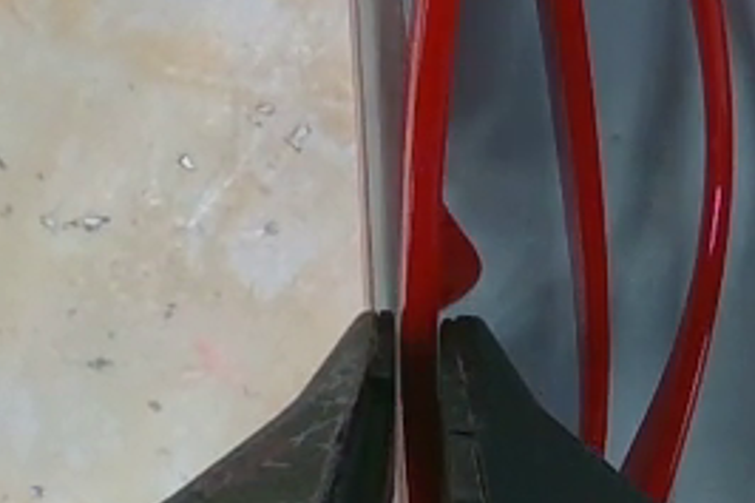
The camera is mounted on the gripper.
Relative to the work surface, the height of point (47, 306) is 0.0 cm.
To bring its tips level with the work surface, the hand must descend 3.3 cm.
